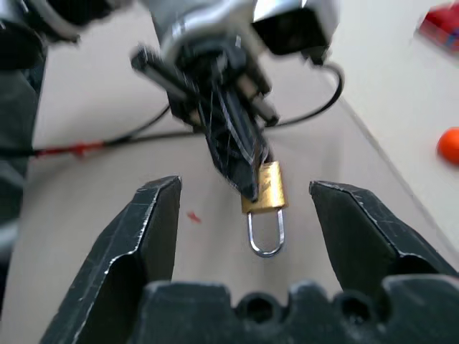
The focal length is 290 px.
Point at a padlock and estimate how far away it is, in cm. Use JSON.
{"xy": [271, 196], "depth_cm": 14.1}
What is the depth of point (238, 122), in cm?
14.8
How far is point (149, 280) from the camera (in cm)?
6.4
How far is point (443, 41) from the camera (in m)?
0.381
